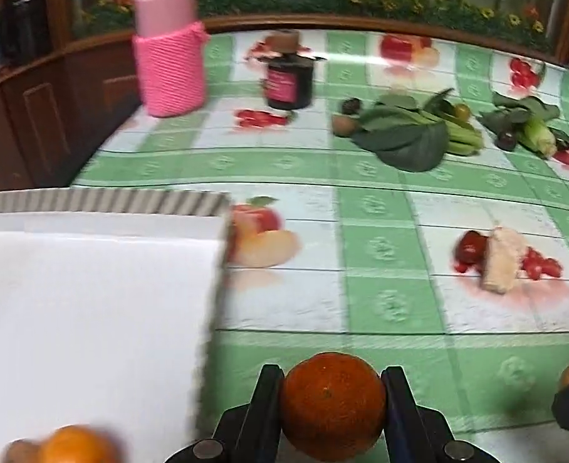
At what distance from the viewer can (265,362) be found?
0.624 feet

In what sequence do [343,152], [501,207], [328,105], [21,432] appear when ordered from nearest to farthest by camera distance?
[21,432]
[501,207]
[343,152]
[328,105]

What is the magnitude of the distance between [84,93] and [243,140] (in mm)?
1158

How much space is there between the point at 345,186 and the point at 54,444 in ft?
0.883

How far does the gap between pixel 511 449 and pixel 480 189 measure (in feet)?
0.772

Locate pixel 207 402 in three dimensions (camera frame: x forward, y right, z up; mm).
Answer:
(171, -39, -81)

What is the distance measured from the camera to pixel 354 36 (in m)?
0.518

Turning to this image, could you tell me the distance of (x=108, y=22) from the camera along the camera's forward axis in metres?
1.096

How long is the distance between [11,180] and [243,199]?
4.501 feet

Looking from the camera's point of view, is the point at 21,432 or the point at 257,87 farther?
the point at 257,87

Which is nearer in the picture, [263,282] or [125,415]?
[125,415]

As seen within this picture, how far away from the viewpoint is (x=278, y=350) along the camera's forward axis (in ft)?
0.641

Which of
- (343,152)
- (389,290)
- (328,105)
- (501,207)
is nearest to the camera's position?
(389,290)

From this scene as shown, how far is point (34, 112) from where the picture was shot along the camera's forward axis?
44.40 inches

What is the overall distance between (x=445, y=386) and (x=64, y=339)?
0.212 metres

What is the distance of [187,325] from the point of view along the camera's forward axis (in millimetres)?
203

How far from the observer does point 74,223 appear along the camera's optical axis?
249mm

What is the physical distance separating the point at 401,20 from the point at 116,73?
0.966 metres

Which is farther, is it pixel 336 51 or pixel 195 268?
pixel 336 51

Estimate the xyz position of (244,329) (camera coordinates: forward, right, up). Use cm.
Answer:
(20.6, -2.3, -5.3)

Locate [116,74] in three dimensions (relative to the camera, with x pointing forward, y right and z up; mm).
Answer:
(1172, -586, 551)

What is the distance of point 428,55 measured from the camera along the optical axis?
51.4 cm

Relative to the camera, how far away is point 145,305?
8.34 inches
